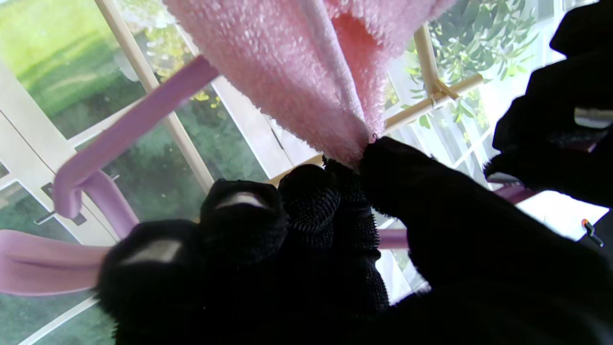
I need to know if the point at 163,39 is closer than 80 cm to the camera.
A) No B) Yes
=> B
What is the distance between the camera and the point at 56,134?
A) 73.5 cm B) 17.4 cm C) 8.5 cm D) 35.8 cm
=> D
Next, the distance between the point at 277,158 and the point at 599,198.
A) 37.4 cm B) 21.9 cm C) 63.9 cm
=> A
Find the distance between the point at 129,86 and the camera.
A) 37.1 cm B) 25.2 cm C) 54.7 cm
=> A
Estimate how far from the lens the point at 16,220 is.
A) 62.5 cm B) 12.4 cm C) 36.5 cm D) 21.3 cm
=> C
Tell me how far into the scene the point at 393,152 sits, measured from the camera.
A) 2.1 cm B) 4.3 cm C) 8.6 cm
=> C
